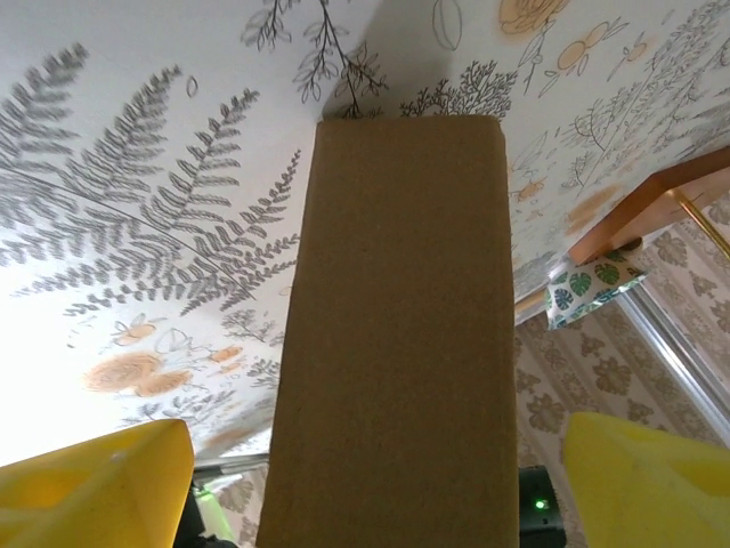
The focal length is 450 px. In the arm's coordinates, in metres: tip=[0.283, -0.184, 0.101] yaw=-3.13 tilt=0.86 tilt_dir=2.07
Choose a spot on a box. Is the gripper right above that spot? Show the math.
Box: at (395, 330)
Where the gripper would land: (224, 150)
Error right in the image ≈ 0.014 m
Error up in the image ≈ 0.008 m (measured in the arm's xy plane; from this camera angle, the point appears below the landing spot)
Image right, in the arm's axes = (cos(yaw), sin(yaw)) = (cos(-3.13), sin(-3.13)) = (-1.000, -0.012)
Image up, in the arm's axes = (-sin(yaw), cos(yaw)) = (0.012, -1.000)
Move = error right * image right + error up * image up = 0.014 * (-1.000, -0.012) + 0.008 * (0.012, -1.000) = (-0.014, -0.008) m
Target = tip + move = (0.283, -0.184) + (-0.014, -0.008) = (0.269, -0.192) m
Distance to move = sqrt((-0.014)^2 + (-0.008)^2) = 0.016 m
Lined up (within 0.02 m)? 0.016 < 0.02, so yes
